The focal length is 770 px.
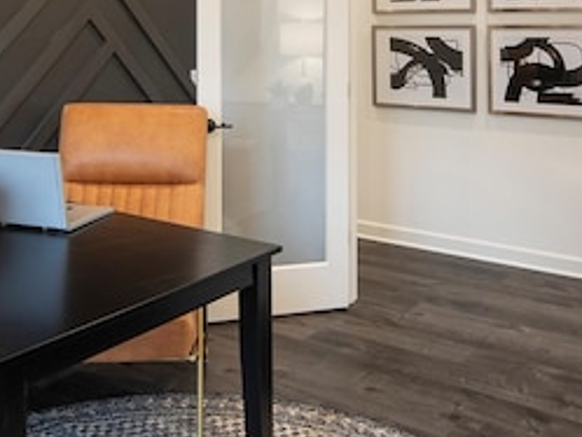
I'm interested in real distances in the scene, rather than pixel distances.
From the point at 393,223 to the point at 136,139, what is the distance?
9.01ft

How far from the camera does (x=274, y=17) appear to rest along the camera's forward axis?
12.5 feet

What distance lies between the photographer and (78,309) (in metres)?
1.61

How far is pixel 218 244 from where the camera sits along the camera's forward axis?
2127 millimetres

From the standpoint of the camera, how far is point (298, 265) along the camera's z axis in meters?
3.91

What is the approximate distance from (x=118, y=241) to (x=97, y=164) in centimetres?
80

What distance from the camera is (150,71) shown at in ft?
12.6

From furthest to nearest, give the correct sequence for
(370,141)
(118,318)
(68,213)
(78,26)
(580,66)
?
(370,141)
(580,66)
(78,26)
(68,213)
(118,318)

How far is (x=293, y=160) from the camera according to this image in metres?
3.95

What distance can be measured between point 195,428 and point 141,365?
600 mm

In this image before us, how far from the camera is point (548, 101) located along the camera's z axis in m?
4.49

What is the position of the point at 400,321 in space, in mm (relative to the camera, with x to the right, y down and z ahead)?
(526, 485, 3808)

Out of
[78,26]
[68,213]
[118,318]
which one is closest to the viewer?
[118,318]

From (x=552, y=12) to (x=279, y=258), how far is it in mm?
2139

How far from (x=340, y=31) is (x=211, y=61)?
67 cm

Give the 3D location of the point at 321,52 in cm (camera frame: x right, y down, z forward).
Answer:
(15, -84, 381)

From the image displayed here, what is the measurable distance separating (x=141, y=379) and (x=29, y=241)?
1122 mm

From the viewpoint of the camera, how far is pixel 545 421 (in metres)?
2.82

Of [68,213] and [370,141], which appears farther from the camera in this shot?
[370,141]

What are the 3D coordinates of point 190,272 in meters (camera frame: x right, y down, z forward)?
(-0.25, 0.13, 1.87)

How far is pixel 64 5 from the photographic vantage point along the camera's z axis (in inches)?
132

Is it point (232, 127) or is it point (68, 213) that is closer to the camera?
point (68, 213)

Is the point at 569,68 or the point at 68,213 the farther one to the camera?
the point at 569,68
